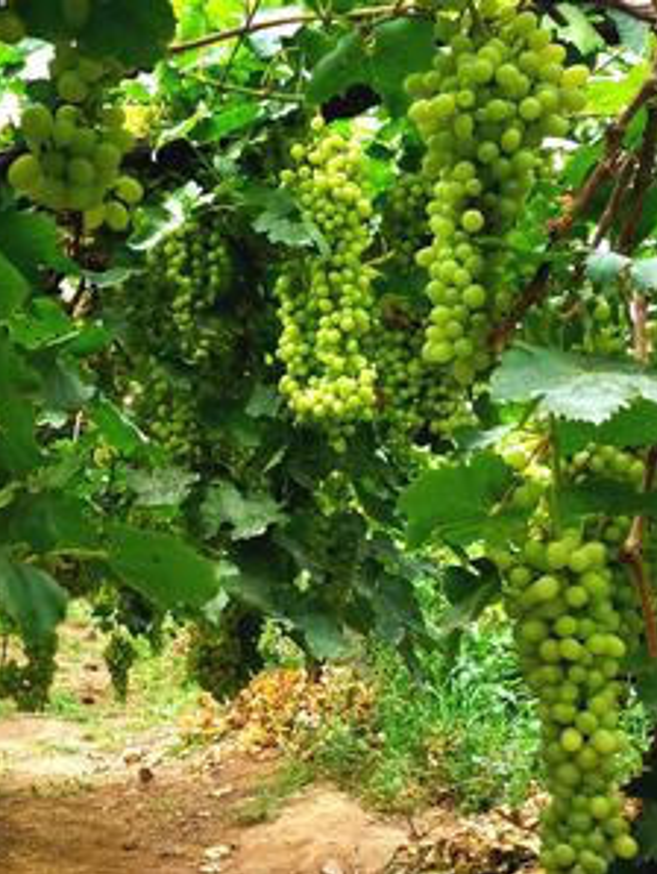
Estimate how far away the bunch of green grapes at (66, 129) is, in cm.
111.7
